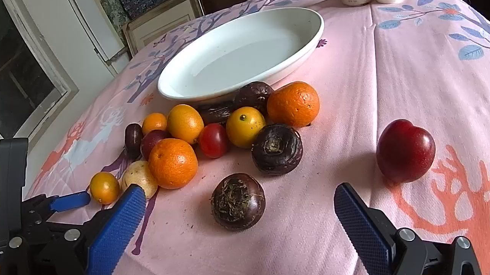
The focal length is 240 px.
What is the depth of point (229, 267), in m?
0.13
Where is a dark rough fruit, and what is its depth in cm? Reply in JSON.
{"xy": [237, 202], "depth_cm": 14.8}
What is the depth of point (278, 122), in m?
0.19
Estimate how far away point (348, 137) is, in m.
0.17
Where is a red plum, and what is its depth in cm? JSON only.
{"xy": [405, 151], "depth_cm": 11.0}
